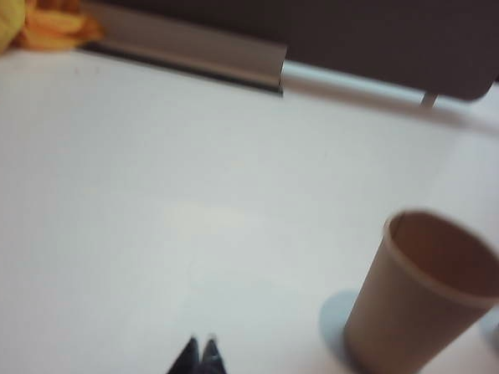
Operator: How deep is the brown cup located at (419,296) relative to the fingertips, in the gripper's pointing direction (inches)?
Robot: Something like 3.5 inches.
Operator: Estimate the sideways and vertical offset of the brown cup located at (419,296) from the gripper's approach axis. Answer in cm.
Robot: To center the brown cup located at (419,296) on the tool axis, the gripper moves 10.4 centimetres right and 6.2 centimetres down.
